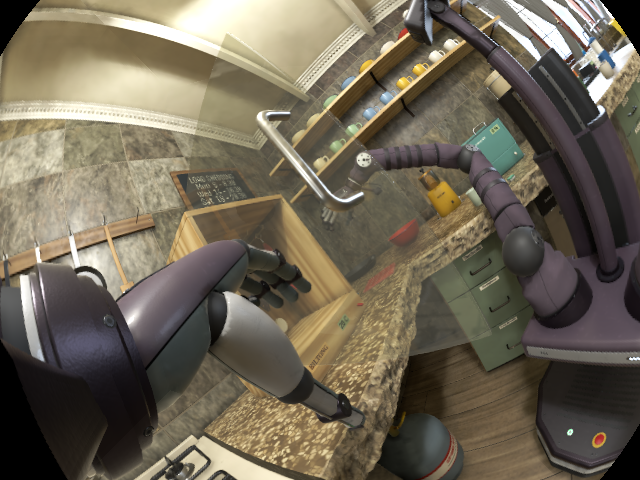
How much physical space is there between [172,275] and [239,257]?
0.043 meters

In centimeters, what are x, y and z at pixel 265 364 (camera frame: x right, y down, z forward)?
(-2.1, 4.9, 7.6)

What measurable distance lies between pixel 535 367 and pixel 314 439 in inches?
47.37

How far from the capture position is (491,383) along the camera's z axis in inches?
30.58

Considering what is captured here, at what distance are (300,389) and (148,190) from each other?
1189 mm

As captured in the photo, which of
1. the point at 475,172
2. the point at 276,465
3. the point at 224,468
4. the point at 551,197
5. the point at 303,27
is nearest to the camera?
the point at 276,465

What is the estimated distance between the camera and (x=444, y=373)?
3.766 ft

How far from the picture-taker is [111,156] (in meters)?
0.750

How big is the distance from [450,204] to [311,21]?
151.7 centimetres

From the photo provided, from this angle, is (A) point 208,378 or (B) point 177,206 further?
(B) point 177,206

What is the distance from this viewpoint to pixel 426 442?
1.525 ft

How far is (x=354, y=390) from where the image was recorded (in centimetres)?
34.0

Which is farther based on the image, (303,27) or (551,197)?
(303,27)

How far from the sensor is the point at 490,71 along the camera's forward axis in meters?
0.875

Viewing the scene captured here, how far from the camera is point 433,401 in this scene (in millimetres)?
988

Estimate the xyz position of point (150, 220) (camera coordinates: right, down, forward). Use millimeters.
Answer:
(-749, -86, 781)

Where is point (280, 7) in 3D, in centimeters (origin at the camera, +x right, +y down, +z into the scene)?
(-24.7, -145.3, 82.5)

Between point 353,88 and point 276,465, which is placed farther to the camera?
point 353,88

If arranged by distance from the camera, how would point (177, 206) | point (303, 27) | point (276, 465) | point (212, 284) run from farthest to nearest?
point (303, 27) > point (177, 206) > point (276, 465) > point (212, 284)

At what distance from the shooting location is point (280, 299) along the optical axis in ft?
0.714

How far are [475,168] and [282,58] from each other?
1.492m

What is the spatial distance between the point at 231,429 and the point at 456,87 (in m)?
2.025

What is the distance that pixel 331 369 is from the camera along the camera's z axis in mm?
482
